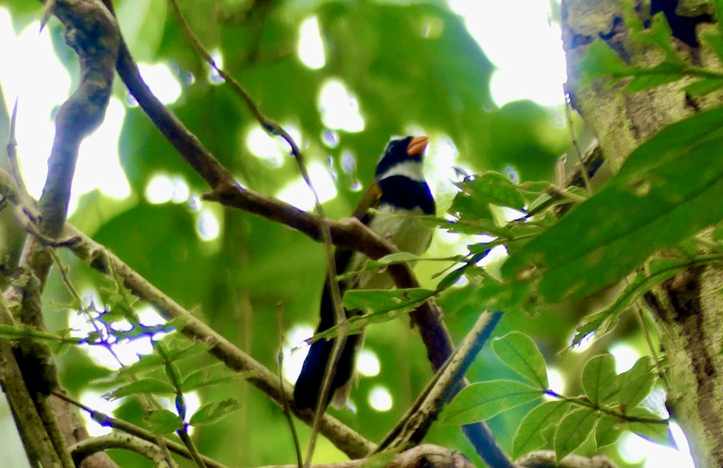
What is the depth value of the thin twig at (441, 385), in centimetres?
64.6
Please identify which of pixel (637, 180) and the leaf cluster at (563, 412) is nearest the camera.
pixel (637, 180)
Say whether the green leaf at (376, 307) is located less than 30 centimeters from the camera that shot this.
no
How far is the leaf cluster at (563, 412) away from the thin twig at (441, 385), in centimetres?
8.9
